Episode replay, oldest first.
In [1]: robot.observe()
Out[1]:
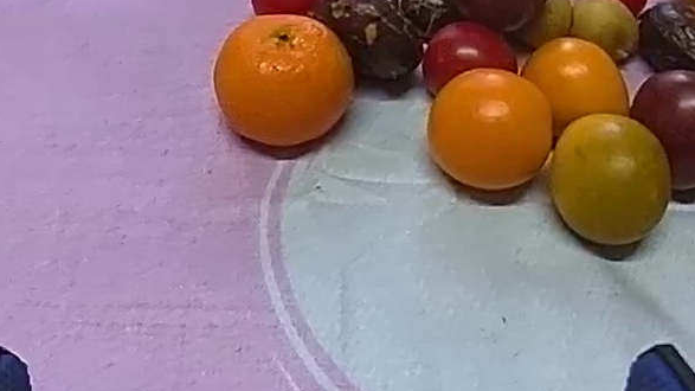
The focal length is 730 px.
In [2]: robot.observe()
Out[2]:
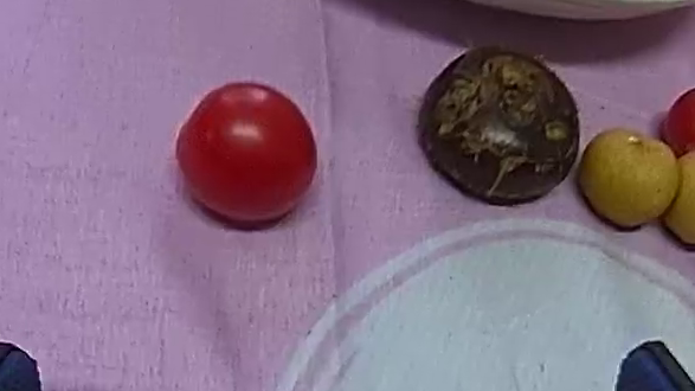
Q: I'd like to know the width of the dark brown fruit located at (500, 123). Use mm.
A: 42
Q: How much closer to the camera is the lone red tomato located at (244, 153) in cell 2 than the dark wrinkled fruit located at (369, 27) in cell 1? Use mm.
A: 89
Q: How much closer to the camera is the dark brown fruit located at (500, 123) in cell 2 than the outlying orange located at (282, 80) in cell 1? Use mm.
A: 50
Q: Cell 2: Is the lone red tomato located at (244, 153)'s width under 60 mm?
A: Yes.
